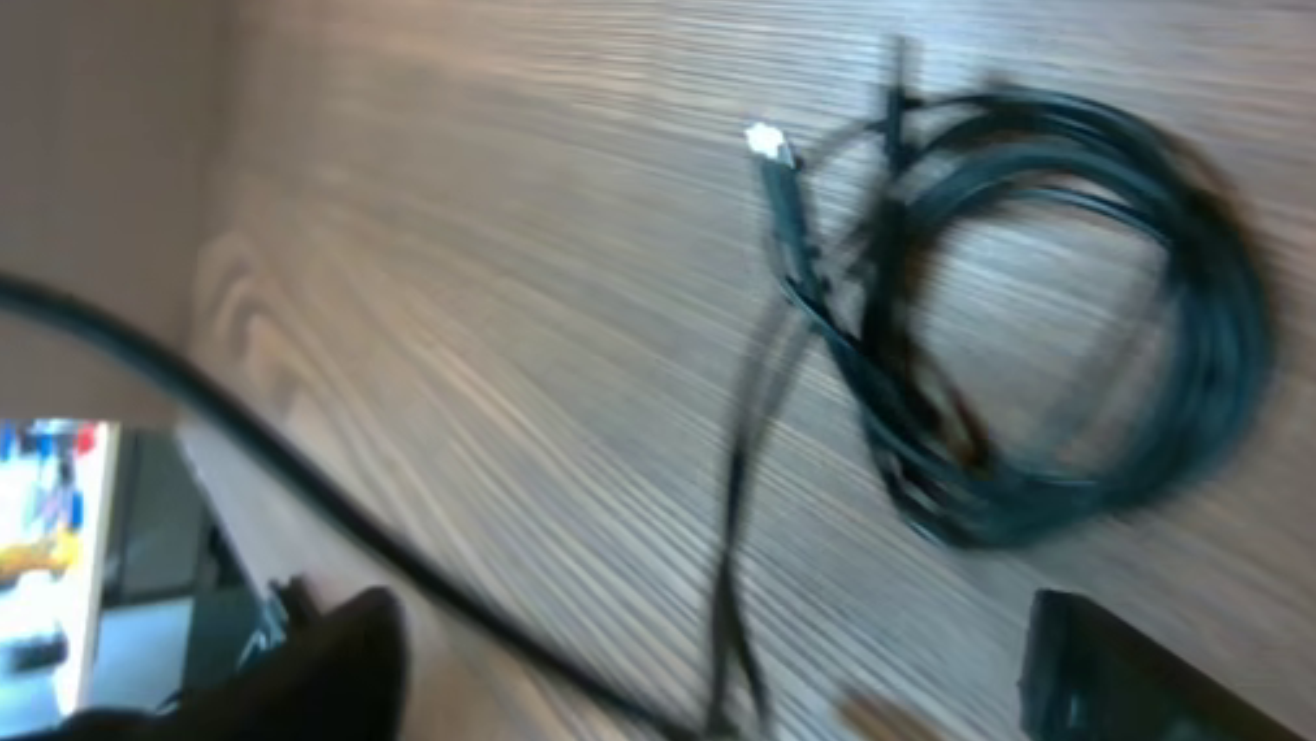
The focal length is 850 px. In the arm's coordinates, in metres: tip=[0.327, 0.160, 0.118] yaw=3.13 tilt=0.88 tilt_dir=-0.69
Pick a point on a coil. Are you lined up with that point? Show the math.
Coil: at (1239, 352)
Going straight down, the gripper lands at: (1130, 512)
Gap right in the image: about 0.024 m
Gap up in the image: about 0.034 m
Image right, in the arm's axes = (cos(yaw), sin(yaw)) = (cos(3.13), sin(3.13)) = (-1.000, 0.012)
Image up, in the arm's axes = (-sin(yaw), cos(yaw)) = (-0.012, -1.000)
Move = gap right * image right + gap up * image up = 0.024 * (-1.000, 0.012) + 0.034 * (-0.012, -1.000) = (-0.024, -0.034) m
Target = tip + move = (0.327, 0.160) + (-0.024, -0.034) = (0.303, 0.126) m
Distance to move = sqrt((-0.024)^2 + (-0.034)^2) = 0.042 m
Lined up (within 0.02 m)? 0.042 >= 0.02, so no
